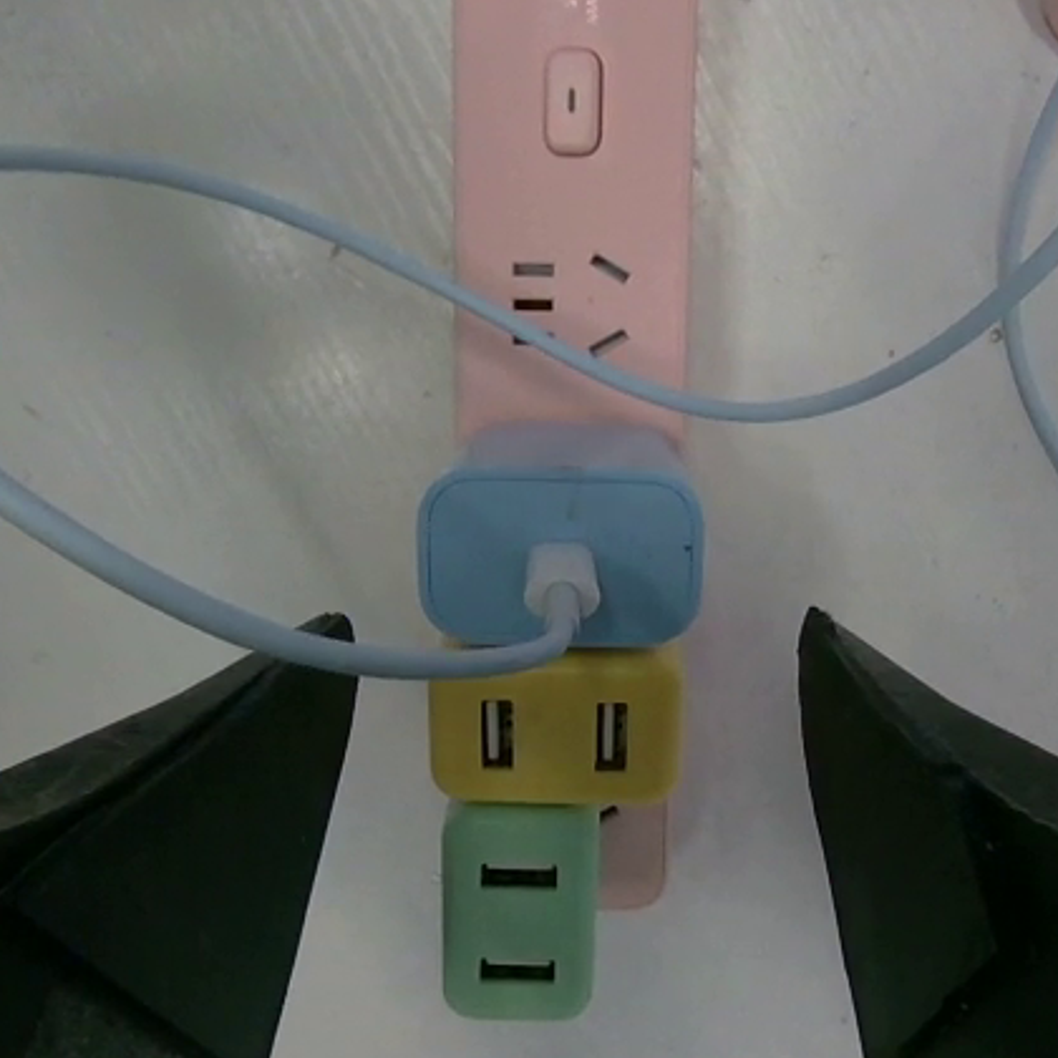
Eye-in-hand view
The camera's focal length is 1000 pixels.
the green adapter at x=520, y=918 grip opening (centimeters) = 2.5
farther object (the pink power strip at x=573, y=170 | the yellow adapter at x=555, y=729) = pink power strip
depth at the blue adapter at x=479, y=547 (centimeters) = 14.8
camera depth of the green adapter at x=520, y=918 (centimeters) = 16.2
